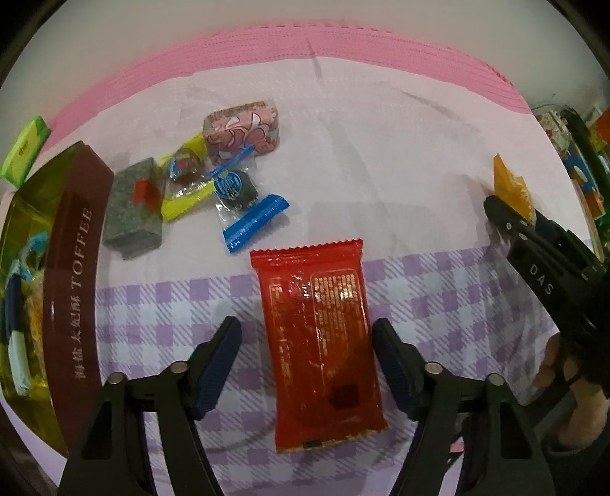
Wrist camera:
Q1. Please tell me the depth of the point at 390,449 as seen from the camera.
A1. 10.2 cm

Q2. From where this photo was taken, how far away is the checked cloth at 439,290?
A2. 13.1 cm

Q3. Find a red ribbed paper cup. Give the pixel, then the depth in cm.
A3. I'd need a view that shows the red ribbed paper cup, and this one doesn't.

